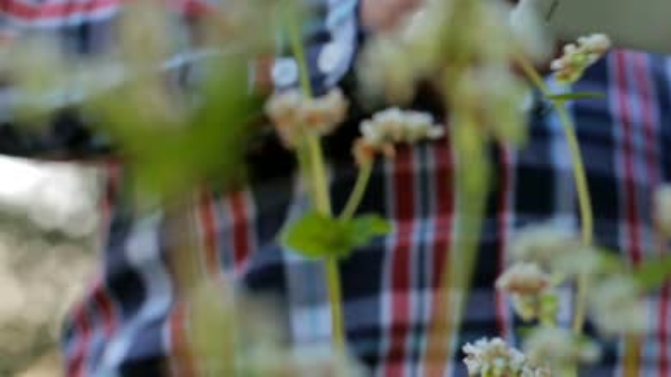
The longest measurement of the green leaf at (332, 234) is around 37 mm.
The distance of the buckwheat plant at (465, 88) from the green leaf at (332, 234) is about 92 mm.
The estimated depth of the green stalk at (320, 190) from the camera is 747 mm.
